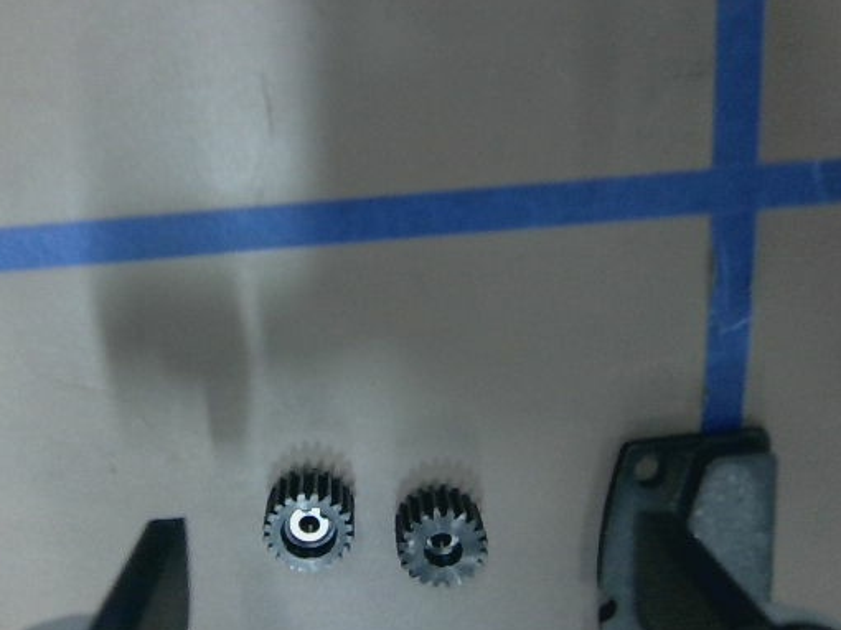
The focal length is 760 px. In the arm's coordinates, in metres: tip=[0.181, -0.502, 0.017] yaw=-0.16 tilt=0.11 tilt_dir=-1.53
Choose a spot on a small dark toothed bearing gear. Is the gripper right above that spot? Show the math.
Small dark toothed bearing gear: pixel (307, 528)
Where the gripper would land: (396, 471)
Gap right in the image ≈ -0.021 m
Gap up in the image ≈ -0.013 m
Image right, in the arm's axes = (cos(yaw), sin(yaw)) = (cos(-0.16), sin(-0.16)) = (0.987, -0.159)
Image up, in the arm's axes = (-sin(yaw), cos(yaw)) = (0.159, 0.987)
Move = gap right × image right + gap up × image up = -0.021 × (0.987, -0.159) + (-0.013) × (0.159, 0.987) = (-0.023, -0.009) m
Goal = tip + move = (0.181, -0.502) + (-0.023, -0.009) = (0.158, -0.511) m
Distance to move = √((-0.023)² + (-0.009)²) = 0.025 m
Lined up (within 0.02 m)? 0.025 ≥ 0.02, so no
